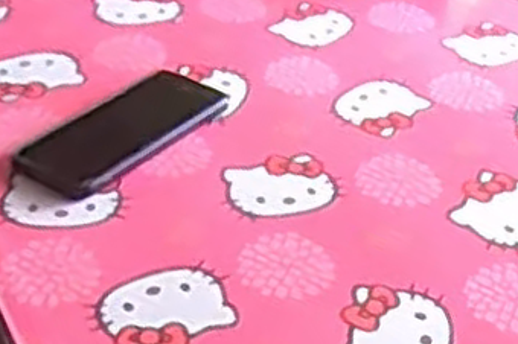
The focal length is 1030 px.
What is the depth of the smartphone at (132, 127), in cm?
79.0
